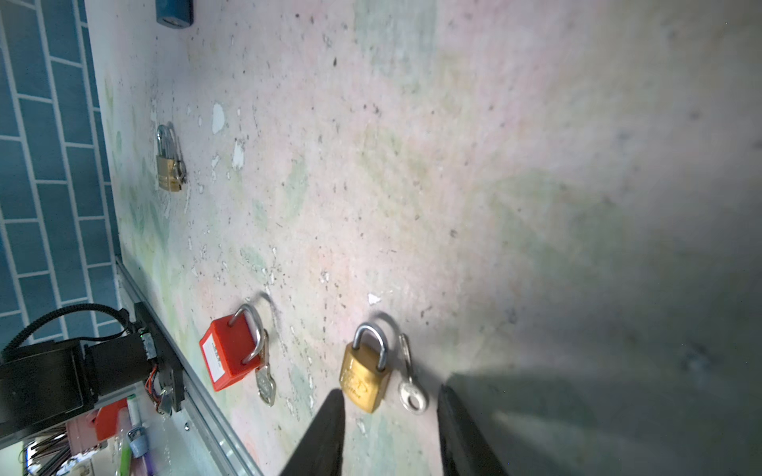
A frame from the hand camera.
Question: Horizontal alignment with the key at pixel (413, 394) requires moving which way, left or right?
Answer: right

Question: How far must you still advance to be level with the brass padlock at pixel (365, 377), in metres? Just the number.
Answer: 0.014

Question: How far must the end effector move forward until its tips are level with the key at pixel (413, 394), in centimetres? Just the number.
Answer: 0.9

